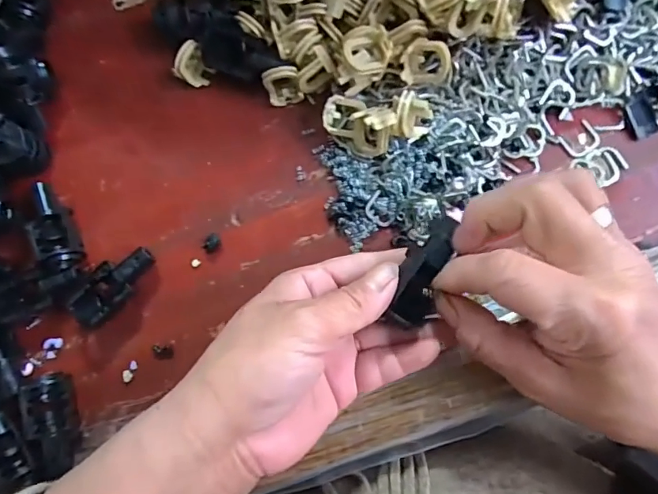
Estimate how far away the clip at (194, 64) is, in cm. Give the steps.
Edge pixels: (178, 50), (215, 72)
Actual span ≈ 2.6 cm
Apparent span = √((215 − 178)² + (72 − 50)²) = 43 px
Focal length ≈ 460 px
Distance = focal length × actual span ÷ apparent span = 460 × 2.6 ÷ 43 = 27.8 cm
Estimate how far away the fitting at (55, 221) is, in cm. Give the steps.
Edge pixels: (35, 182), (70, 268)
Actual span ≈ 5.8 cm
Apparent span = √((70 − 35)² + (268 − 182)²) = 93 px
Distance = focal length × actual span ÷ apparent span = 460 × 5.8 ÷ 93 = 28.7 cm
